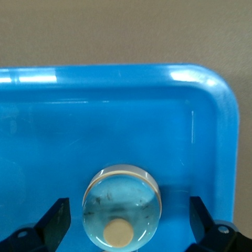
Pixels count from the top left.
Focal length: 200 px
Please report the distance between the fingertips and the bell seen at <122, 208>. I estimate 1.1 in.
